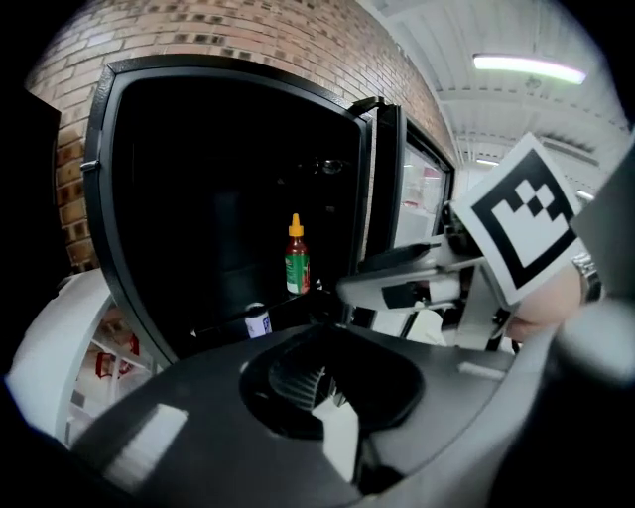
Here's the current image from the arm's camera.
### Estimate how far from the lens the point at (367,174) is. (Unit: m) Digits only.
0.235

### Along the optical axis, what's the offset from the point at (300,246) to the point at (251,269) (m)? Digits only.
0.164

### For the point at (404,208) and the point at (351,120), how much farther from the camera is the first (m)? Digits only.
0.097

### Find the distance between the point at (253,279) and the point at (259,333). (Unit: m) Digits only.
0.249

### So how far is the point at (404,208) from the point at (300,246) (m)? Digits only.
0.234

